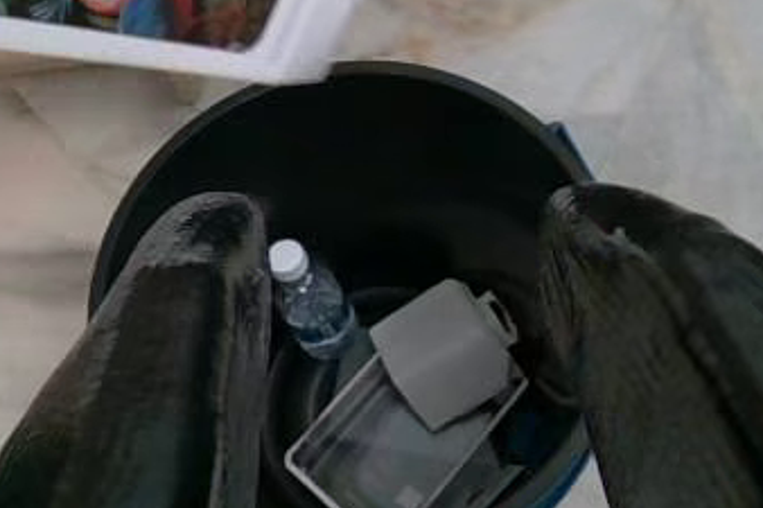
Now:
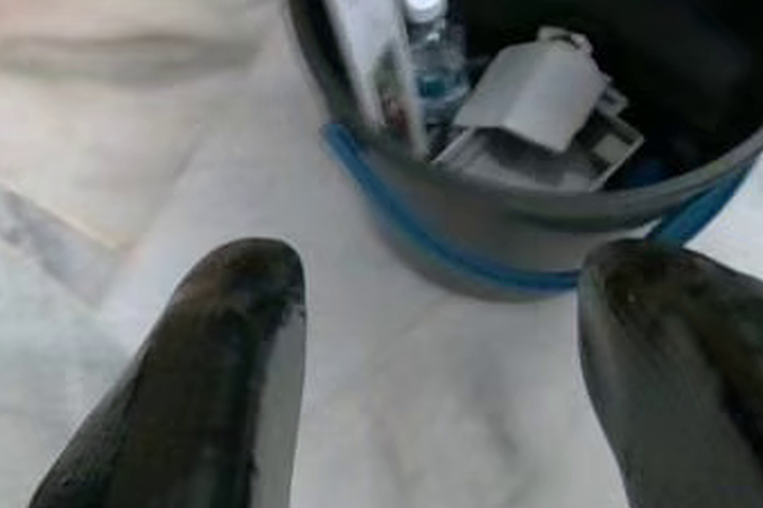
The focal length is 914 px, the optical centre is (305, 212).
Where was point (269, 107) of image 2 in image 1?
hidden
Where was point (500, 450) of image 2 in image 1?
out of view
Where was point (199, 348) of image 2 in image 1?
on the gripper
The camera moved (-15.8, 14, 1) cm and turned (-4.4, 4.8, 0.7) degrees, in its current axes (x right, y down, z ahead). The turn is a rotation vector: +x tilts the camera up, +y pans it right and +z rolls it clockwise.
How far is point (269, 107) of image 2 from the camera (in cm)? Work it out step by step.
In image 1: hidden, so can't triangulate
Depth ≈ 81.9 cm
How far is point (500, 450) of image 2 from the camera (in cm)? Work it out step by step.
In image 1: out of view, so can't triangulate
Depth ≈ 69.3 cm
